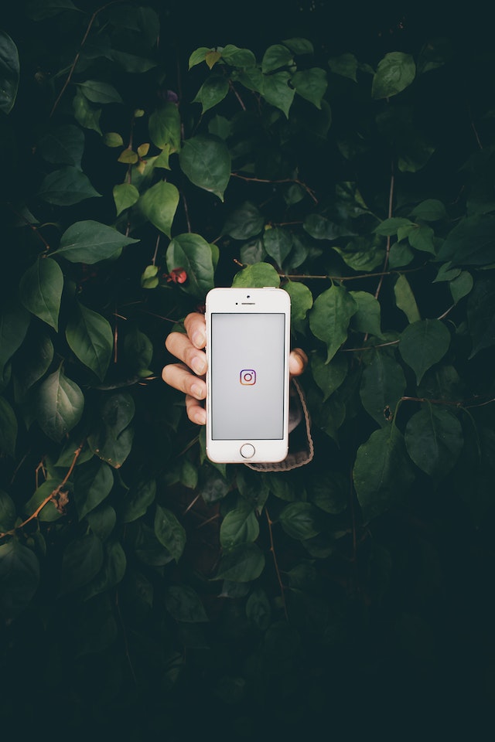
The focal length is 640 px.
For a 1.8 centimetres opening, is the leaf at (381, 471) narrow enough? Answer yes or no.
no
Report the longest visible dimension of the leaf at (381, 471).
about 6.9 centimetres
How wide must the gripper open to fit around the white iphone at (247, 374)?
about 5.9 centimetres
